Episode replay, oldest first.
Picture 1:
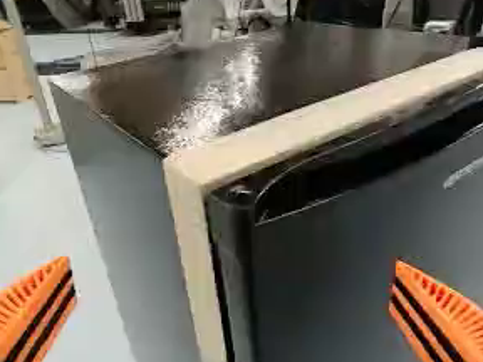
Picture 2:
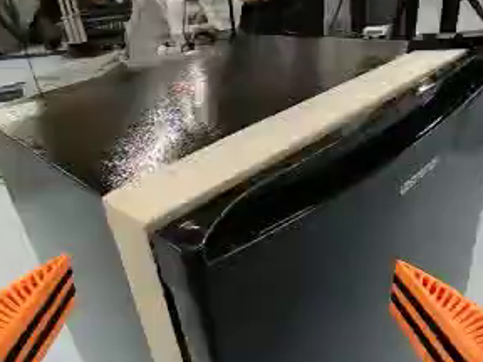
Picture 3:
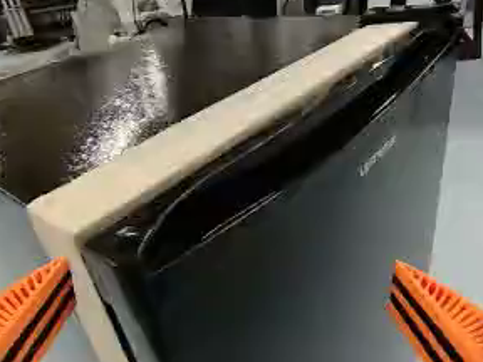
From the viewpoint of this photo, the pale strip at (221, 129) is 25.5 cm away.
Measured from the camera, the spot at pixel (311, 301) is 30.2 cm away.
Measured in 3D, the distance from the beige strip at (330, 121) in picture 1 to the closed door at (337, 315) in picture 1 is 14.8 cm.
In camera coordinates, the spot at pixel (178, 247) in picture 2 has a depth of 19.5 cm.
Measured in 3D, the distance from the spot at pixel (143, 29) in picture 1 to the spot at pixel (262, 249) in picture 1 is 663.9 cm.
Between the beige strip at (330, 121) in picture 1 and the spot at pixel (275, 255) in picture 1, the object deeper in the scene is the beige strip at (330, 121) in picture 1.
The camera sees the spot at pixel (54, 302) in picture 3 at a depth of 16.0 cm.
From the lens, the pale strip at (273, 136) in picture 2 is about 28.9 cm away.
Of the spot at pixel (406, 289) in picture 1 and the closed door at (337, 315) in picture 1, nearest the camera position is the spot at pixel (406, 289) in picture 1.
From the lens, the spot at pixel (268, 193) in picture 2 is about 23.6 cm away.
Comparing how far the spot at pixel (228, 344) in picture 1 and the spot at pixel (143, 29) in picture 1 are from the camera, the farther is the spot at pixel (143, 29) in picture 1.
